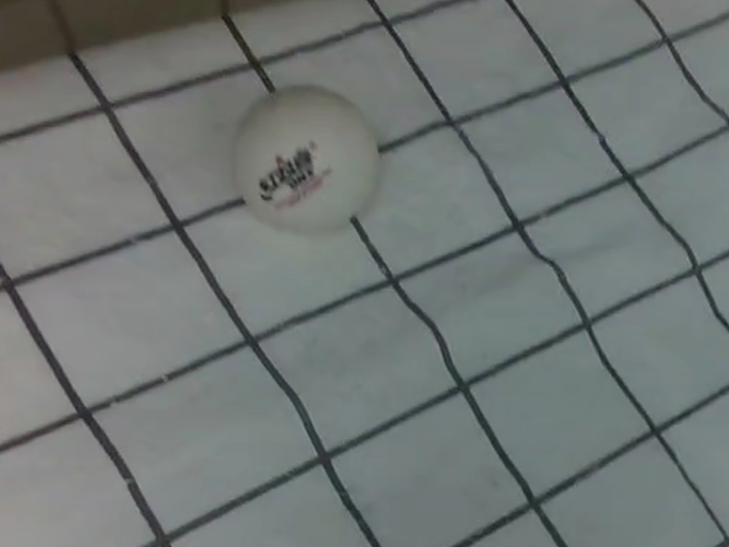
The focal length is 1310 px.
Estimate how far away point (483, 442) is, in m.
0.363
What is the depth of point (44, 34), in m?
0.332
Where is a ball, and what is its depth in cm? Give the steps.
Pixel: (305, 159)
Opposite edges: (232, 160), (381, 160)
Span in the image = 381 - 232 = 149 px
True span ≈ 4.0 cm
Distance from the camera = focal length × true span / span in the image = 1310 × 4.0 / 149 = 35.2 cm
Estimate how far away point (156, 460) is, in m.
0.325
